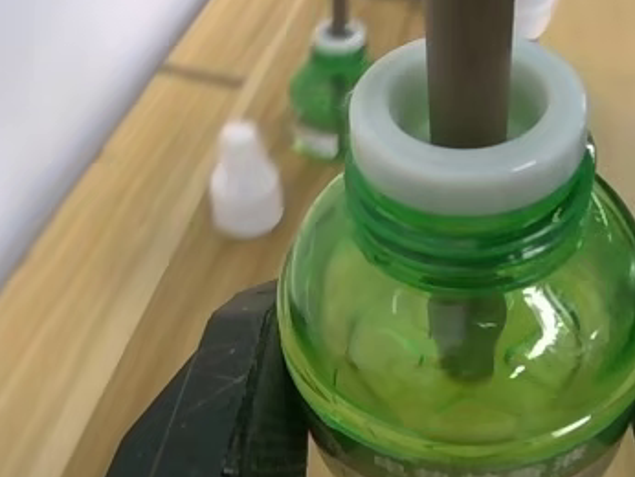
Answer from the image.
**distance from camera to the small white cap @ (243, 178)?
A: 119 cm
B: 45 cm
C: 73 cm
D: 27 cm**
D

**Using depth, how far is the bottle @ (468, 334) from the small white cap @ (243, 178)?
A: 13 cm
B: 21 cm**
B

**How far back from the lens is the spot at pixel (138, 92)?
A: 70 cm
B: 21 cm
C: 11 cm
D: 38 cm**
D

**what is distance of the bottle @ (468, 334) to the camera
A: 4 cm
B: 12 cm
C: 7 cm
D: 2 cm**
C

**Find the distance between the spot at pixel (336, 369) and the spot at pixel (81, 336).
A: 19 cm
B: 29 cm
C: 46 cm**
A

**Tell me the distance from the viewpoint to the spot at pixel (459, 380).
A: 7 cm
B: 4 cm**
A

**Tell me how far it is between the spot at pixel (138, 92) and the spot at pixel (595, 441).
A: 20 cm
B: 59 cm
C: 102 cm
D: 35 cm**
D

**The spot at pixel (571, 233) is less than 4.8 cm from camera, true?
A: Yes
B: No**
B

